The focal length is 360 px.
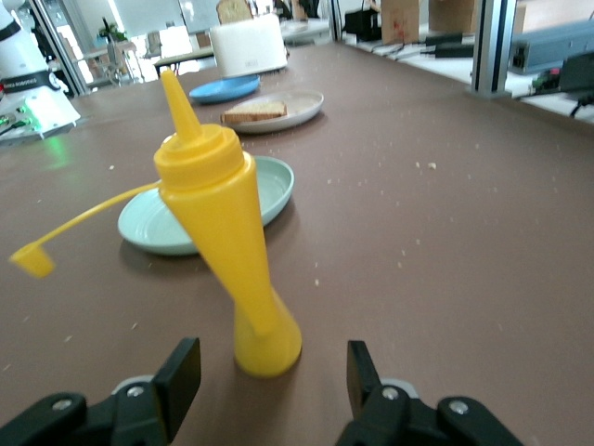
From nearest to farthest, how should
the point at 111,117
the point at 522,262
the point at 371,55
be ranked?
the point at 522,262
the point at 111,117
the point at 371,55

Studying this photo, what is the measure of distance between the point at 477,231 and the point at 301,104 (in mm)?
517

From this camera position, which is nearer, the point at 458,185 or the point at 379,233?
the point at 379,233

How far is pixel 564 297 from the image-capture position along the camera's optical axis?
235 mm

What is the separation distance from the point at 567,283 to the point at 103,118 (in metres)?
1.155

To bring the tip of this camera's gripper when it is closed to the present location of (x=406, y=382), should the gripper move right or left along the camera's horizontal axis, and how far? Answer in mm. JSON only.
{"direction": "right", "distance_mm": 72}

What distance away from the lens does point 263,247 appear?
18.0 centimetres

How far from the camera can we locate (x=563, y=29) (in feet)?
2.291

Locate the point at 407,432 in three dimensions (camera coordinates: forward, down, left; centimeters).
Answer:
(10.1, 5.9, -3.1)

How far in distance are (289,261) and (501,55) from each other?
0.522 meters

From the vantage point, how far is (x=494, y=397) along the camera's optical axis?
0.620ft

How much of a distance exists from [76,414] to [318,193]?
0.339 metres

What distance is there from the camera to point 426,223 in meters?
0.330

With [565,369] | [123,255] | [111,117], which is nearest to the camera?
[565,369]

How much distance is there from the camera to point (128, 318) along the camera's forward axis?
0.958 feet

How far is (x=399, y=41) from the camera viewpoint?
1.285m

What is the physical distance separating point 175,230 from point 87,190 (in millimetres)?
268

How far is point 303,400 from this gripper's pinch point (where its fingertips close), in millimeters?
60

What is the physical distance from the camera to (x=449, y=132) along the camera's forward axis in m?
0.504

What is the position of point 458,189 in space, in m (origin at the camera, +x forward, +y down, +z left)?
(0.371, -0.037, -0.165)

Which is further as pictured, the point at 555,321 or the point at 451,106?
the point at 451,106

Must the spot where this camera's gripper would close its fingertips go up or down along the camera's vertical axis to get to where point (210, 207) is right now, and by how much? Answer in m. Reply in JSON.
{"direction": "up", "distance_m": 0.067}

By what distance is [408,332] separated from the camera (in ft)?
0.765

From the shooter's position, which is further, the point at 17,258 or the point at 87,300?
the point at 87,300

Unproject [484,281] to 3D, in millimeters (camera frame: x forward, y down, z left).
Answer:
(259, 41, -135)

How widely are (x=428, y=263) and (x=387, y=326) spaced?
72 mm

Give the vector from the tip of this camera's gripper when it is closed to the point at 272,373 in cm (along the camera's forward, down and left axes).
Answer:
(5.7, 3.2, 0.6)
